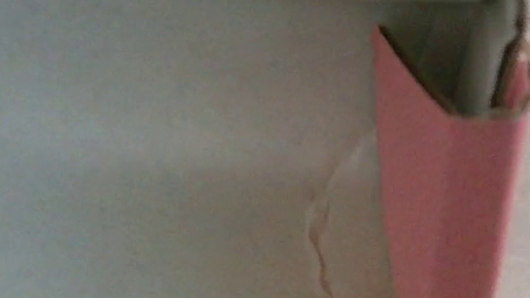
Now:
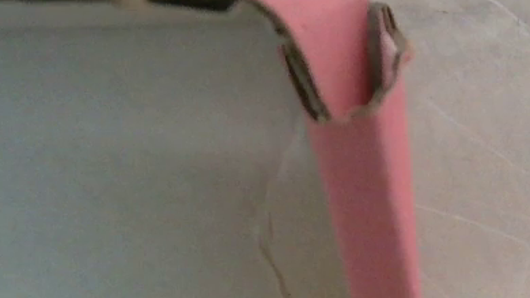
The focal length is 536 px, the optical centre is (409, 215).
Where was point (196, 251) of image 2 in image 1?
[56, 228]
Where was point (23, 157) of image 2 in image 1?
out of view
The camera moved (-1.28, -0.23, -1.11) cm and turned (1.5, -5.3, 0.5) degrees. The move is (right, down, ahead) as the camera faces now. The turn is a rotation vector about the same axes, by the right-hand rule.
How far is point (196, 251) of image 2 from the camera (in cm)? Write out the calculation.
Same point in image 1: (56, 228)
Lens distortion: small
Without the rotation = (56, 228) rotated by (-1.5, 5.3, -0.5) degrees = (123, 244)
Disparity in x = 123 − 196 = -73 px
Pixels from centre = 123 − 409 = -286 px
Depth = (focal length × move right − pixels from centre × move ahead) / disparity = (536 × (-1.28) − (-286) × (-1.11)) / (-73) = (-686.08 − 317.46) / (-73) = -1003.54 / (-73) = 13.7 cm
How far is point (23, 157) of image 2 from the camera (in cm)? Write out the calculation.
Same point in image 1: out of view, so can't triangulate
Estimated depth ≈ 12.6 cm
